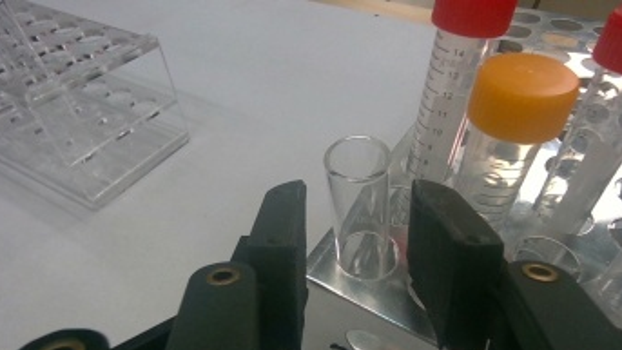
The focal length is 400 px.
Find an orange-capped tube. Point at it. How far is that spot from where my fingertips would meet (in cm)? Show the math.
Where the fingertips would meet: at (360, 240), depth ≈ 11.2 cm
Orange-capped tube: at (523, 97), depth ≈ 7.8 cm
Forward = object depth − fingertip depth = 7.8 − 11.2 = -3.4 cm
Right of the fingertips ≈ 2.9 cm
Down from the fingertips ≈ -3.0 cm
Distance = √(forward² + right² + down²) = √((-3.4)² + 2.9² + (-3.0)²) = 5.4 cm
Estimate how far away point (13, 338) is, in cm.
17.7
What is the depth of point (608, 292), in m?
0.100
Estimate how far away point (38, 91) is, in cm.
18.6
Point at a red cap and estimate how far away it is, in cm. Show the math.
Location: (476, 19)
Opposite edges: (432, 19), (510, 19)
Size in the image = 510 − 432 = 78 px
Actual size ≈ 2.0 cm
Distance = focal length × actual size ÷ size in the image = 400 × 2.0 ÷ 78 = 10.3 cm
